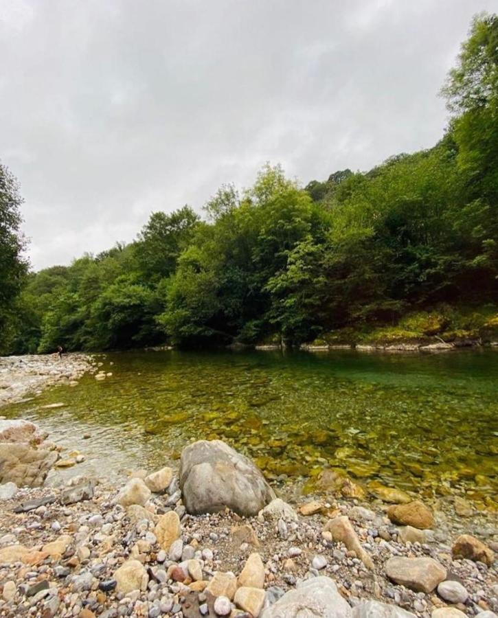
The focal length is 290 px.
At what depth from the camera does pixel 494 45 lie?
15125 millimetres

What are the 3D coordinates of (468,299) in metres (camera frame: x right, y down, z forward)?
(12.70, -0.54, 16.64)

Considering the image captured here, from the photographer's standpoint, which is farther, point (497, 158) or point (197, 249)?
point (197, 249)

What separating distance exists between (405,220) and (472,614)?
71.4ft

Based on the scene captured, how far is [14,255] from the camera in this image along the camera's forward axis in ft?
68.3

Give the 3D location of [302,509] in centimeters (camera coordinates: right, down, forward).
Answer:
(58, 219, 313)

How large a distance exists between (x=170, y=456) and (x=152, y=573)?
9.11 ft

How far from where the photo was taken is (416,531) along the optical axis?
8.65 ft

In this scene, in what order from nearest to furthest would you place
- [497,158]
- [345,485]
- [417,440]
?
1. [345,485]
2. [417,440]
3. [497,158]

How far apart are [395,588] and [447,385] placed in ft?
23.6

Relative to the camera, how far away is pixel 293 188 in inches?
1032

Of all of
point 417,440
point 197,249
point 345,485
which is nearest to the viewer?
point 345,485

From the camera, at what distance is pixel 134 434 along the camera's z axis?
595 cm

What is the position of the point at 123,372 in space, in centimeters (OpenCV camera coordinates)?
(-658, 332, 1507)

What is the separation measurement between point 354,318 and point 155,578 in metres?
19.1

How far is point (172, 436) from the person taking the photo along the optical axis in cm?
570

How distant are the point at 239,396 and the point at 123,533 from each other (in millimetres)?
5708

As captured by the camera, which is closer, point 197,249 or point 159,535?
point 159,535

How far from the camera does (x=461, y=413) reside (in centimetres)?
575

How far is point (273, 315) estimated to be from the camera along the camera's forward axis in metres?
22.9

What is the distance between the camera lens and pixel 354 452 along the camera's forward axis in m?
4.52

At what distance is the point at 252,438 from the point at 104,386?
8.18 meters

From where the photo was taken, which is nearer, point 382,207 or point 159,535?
point 159,535
